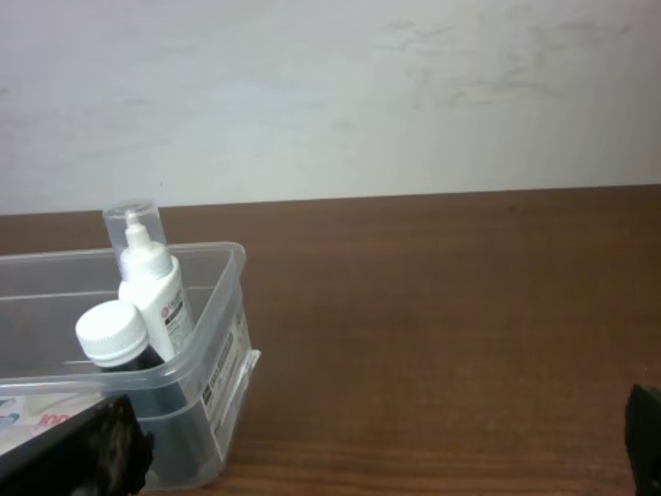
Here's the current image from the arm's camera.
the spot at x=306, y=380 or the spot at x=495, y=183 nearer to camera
the spot at x=306, y=380
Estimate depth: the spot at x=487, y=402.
approx. 0.305m
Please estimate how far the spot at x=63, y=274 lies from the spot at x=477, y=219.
approx. 0.410m
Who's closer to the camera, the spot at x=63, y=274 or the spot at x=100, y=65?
the spot at x=63, y=274
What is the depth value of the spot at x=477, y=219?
approx. 0.534m
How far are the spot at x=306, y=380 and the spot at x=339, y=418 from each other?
approx. 0.044m
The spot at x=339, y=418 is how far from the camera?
approx. 0.312m
